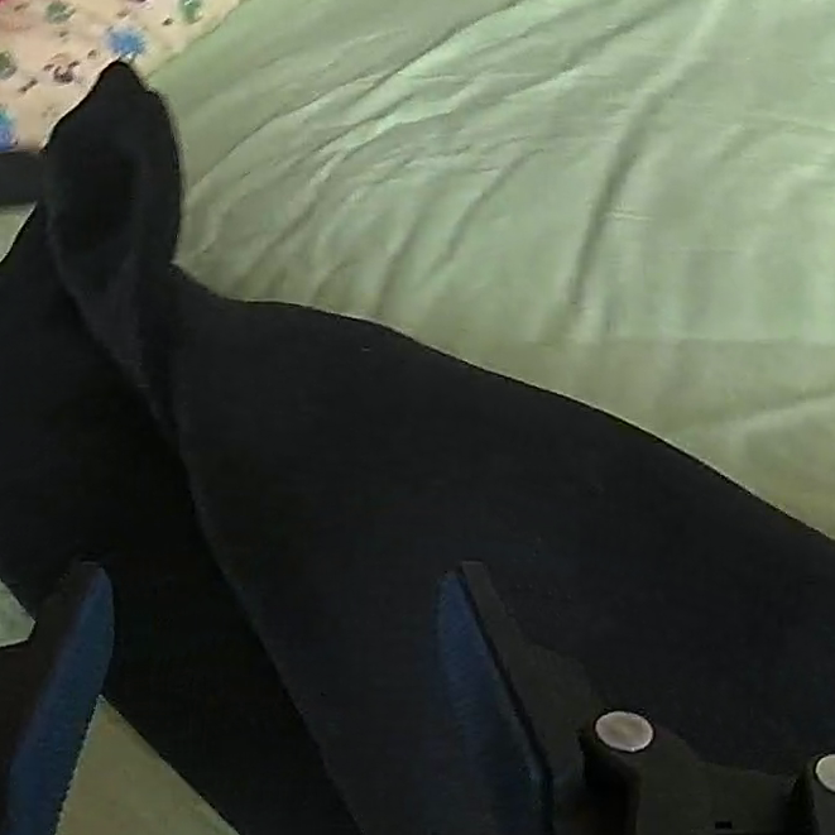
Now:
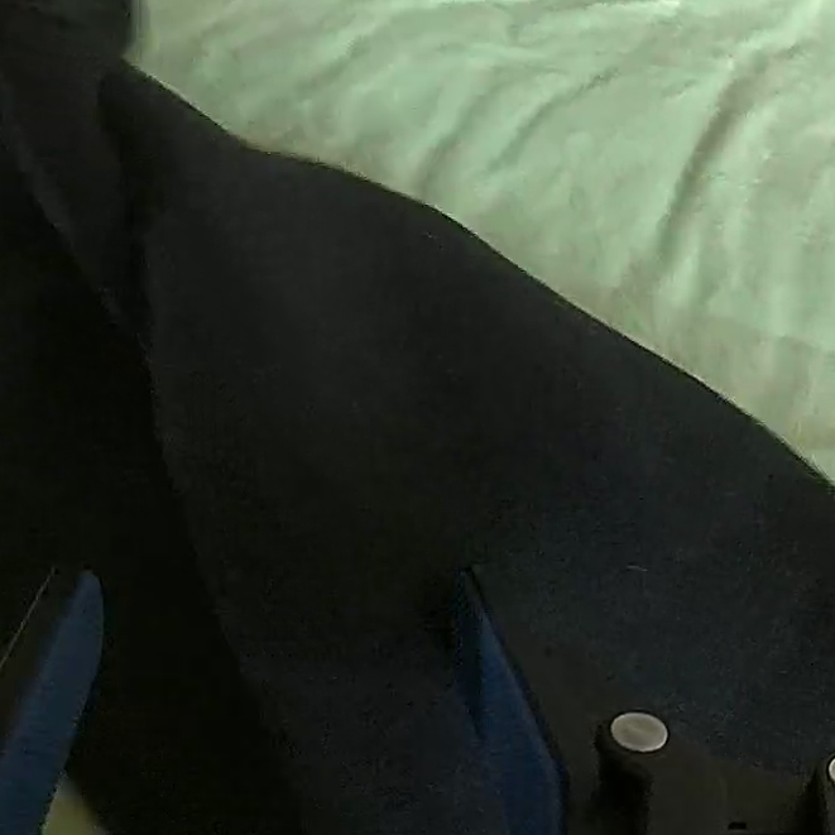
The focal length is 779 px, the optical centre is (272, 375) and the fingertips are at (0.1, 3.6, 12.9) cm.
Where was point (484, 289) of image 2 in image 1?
[429, 381]
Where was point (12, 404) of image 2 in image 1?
[101, 525]
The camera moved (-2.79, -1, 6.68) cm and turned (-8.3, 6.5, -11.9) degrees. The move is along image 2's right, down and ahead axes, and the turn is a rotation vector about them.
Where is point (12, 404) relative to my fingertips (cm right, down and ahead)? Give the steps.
In image 1: (101, 525)
Lens distortion: small
With the camera's turn undone = (101, 525) rotated by (8.3, -6.5, 11.9) degrees = (-7, 366)
Shift in y = 366 - 404 = -38 px
Pixels from centre = 366 - 375 = -9 px
Depth = (focal length · move down - pixels from centre · move ahead) / shift = (779 · (-1) - (-9) · 6.68) / (-38) = (-779 - (-60.12)) / (-38) = -718.88 / (-38) = 18.9 cm
Right of the camera ≈ -6.6 cm
Down from the camera ≈ 0.8 cm
Offset = (right, down, depth) - fingertips = (-6.6, 0.8, 18.9) - (0.1, 3.6, 12.9) = (-6.7, -2.8, 6.0) cm
Between the fingers? no
